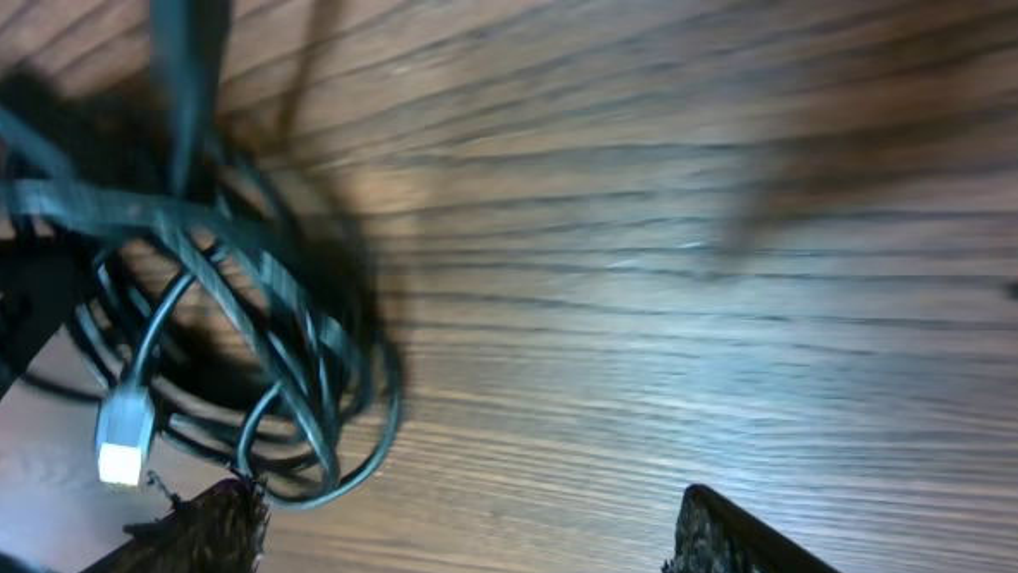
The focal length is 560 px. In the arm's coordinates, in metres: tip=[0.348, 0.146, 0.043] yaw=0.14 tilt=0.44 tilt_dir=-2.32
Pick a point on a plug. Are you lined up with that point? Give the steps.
Plug: pixel (126, 413)
Where the gripper would land: (550, 324)
Gap right in the picture ≈ -0.131 m
Gap up in the picture ≈ -0.055 m
Picture right, in the arm's axes = (cos(yaw), sin(yaw)) = (cos(0.14), sin(0.14)) = (0.990, 0.140)
Picture up, in the arm's axes = (-sin(yaw), cos(yaw)) = (-0.140, 0.990)
Move = gap right × picture right + gap up × picture up = -0.131 × (0.990, 0.140) + (-0.055) × (-0.140, 0.990) = (-0.122, -0.073) m
New position = tip + move = (0.348, 0.146) + (-0.122, -0.073) = (0.226, 0.073) m
Distance to move = √((-0.122)² + (-0.073)²) = 0.142 m
Lined up (within 0.02 m)? 0.142 ≥ 0.02, so no
